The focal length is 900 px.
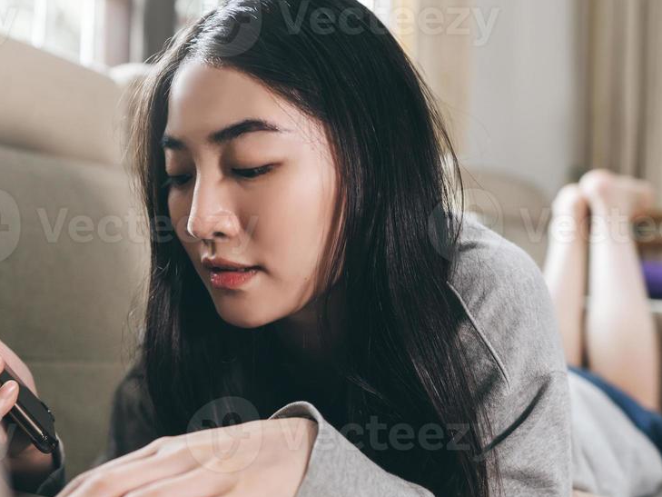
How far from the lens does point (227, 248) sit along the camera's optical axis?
0.66m

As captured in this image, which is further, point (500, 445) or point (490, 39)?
point (490, 39)

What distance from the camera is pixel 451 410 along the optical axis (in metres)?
0.64

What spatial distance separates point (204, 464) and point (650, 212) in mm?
2405

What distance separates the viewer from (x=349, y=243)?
2.27 feet

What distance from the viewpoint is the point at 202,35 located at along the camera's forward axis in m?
0.75

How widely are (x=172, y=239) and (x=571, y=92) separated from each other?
2.92 meters

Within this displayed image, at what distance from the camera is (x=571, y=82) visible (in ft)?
11.4

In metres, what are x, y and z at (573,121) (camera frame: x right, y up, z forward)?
(0.91, 0.48, 3.46)

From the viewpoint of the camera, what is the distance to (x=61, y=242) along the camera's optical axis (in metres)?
1.11

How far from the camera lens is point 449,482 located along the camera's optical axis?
2.05 feet

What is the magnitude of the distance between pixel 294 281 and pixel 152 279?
0.69 feet

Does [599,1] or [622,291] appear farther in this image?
[599,1]

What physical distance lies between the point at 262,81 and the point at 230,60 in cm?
4

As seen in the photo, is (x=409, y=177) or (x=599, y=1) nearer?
(x=409, y=177)

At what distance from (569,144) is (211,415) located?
2914 mm

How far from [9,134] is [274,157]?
2.05 ft

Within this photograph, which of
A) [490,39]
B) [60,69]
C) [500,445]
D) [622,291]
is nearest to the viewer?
[500,445]

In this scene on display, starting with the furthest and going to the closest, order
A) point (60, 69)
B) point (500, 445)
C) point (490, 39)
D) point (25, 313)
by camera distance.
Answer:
point (490, 39), point (60, 69), point (25, 313), point (500, 445)

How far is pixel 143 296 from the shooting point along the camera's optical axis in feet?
3.22

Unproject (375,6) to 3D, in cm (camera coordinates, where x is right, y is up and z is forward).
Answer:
(13, 74, 277)

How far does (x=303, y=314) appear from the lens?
0.76 meters

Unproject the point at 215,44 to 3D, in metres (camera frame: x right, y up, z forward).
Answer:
(-0.09, 0.16, 0.72)
